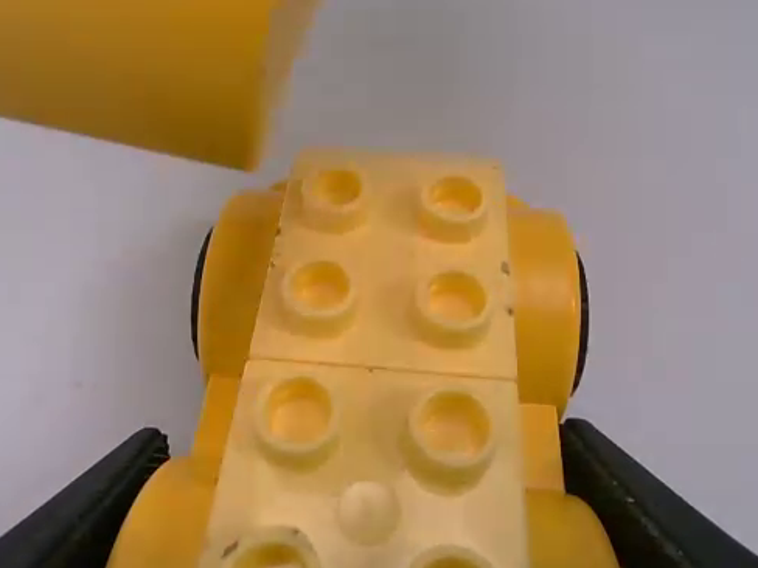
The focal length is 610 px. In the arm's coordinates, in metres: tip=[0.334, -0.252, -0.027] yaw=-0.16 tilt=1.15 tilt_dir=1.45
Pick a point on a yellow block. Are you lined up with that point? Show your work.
Yellow block: at (78, 8)
Going straight down, the gripper lands at: (359, 458)
Offset right in the image ≈ -0.014 m
Offset up in the image ≈ 0.008 m
Image right, in the arm's axes = (cos(yaw), sin(yaw)) = (cos(-0.16), sin(-0.16)) = (0.987, -0.159)
Image up, in the arm's axes = (-sin(yaw), cos(yaw)) = (0.159, 0.987)
Move = offset right × image right + offset up × image up = -0.014 × (0.987, -0.159) + 0.008 × (0.159, 0.987) = (-0.013, 0.010) m
Target = tip + move = (0.334, -0.252) + (-0.013, 0.010) = (0.321, -0.242) m
Distance to move = √((-0.013)² + 0.010²) = 0.016 m
Lined up (within 0.02 m)? 0.016 < 0.02, so yes
